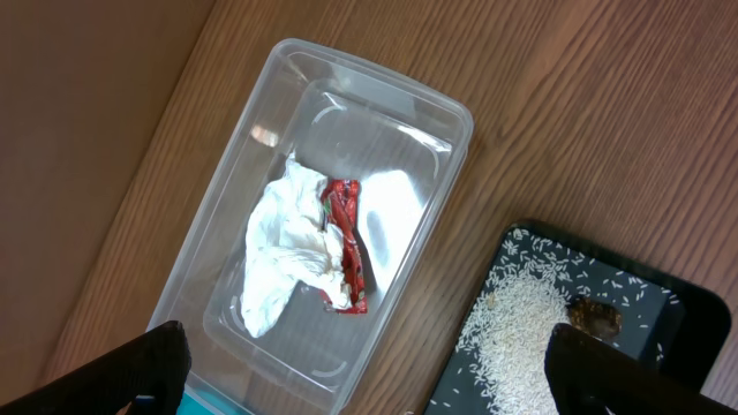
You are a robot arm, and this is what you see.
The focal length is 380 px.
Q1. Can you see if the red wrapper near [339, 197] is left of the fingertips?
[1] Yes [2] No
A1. [1]

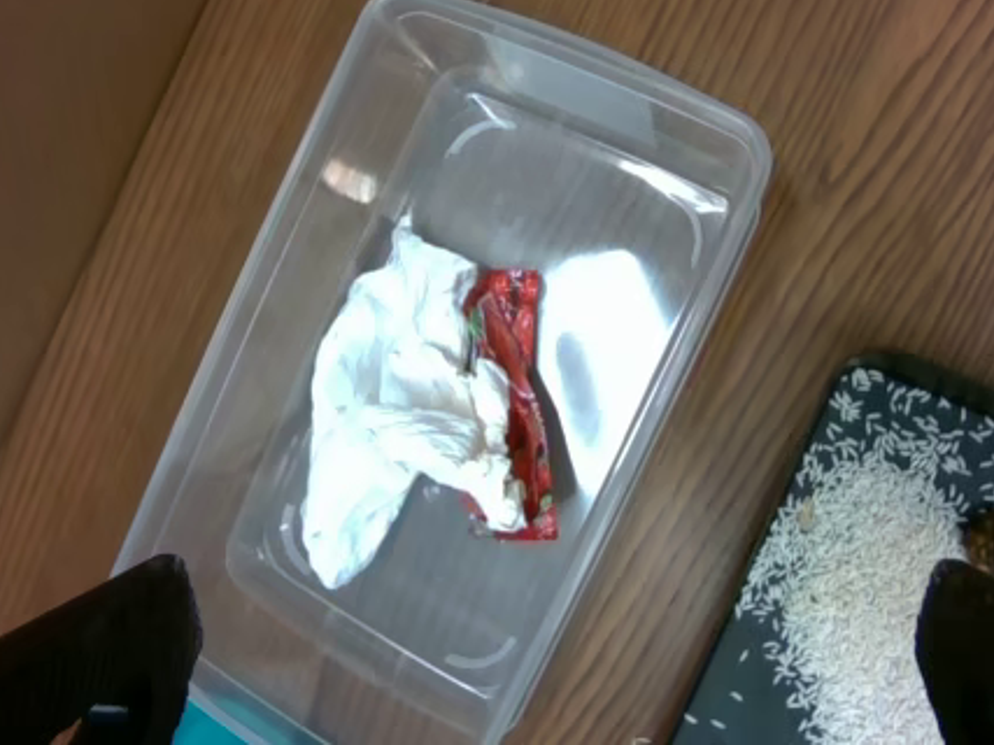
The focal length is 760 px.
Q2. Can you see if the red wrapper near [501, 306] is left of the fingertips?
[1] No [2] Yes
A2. [2]

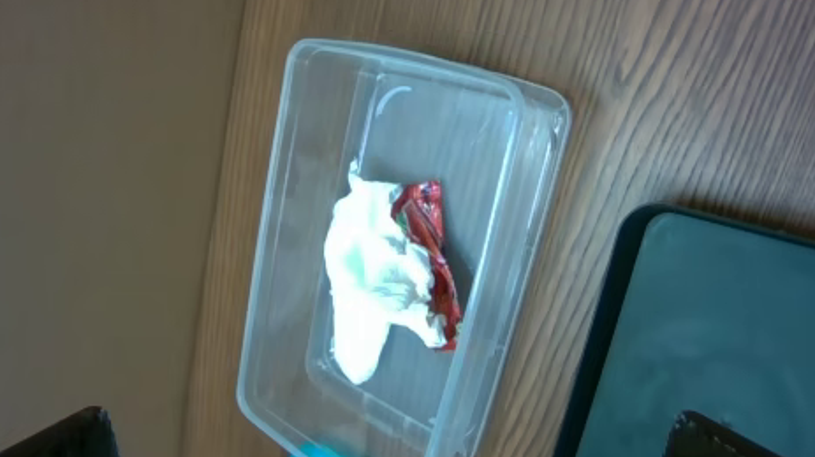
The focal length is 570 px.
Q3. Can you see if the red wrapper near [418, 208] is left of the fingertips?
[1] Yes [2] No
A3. [2]

